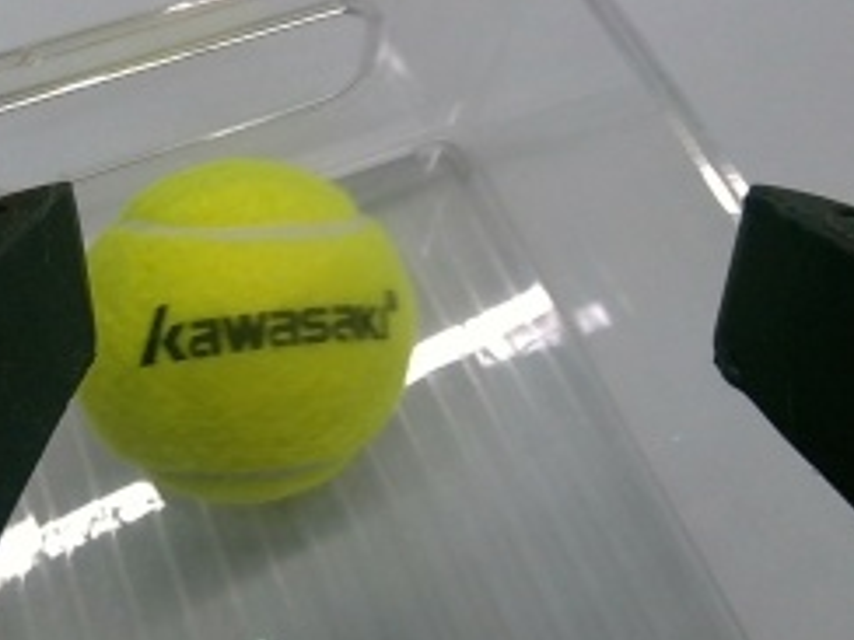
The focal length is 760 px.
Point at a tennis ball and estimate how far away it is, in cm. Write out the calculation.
Position in the image: (239, 389)
Edges: (240, 502), (258, 164)
Span in the image = √((258 - 240)² + (502 - 164)²) = 338 px
Physical span ≈ 6.4 cm
Depth = focal length × physical span / span in the image = 760 × 6.4 / 338 = 14.4 cm
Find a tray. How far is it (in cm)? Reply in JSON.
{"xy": [484, 578], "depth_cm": 16.9}
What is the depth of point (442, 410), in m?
0.183
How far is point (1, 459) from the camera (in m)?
0.077
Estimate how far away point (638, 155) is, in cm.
22.0
